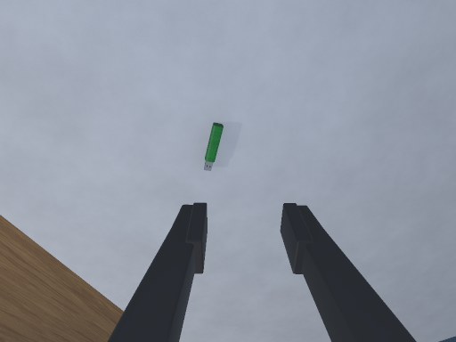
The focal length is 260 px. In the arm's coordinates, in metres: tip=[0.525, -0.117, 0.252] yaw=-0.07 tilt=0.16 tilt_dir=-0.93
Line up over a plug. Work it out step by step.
Plug: pixel (213, 145)
Spot straight below the gripper: (218, 110)
Error right in the picture ~ -0.006 m
Error up in the picture ~ -0.034 m
Picture right, in the arm's axes = (cos(yaw), sin(yaw)) = (cos(-0.07), sin(-0.07)) = (0.998, -0.070)
Picture up, in the arm's axes = (-sin(yaw), cos(yaw)) = (0.070, 0.998)
Move = error right * picture right + error up * picture up = -0.006 * (0.998, -0.070) + (-0.034) * (0.070, 0.998) = (-0.008, -0.034) m
Target = tip + move = (0.525, -0.117) + (-0.008, -0.034) = (0.517, -0.151) m
Length of the move = sqrt((-0.008)**2 + (-0.034)**2) = 0.035 m
Lined up before moving (within 0.02 m)? 0.035 >= 0.02, so no
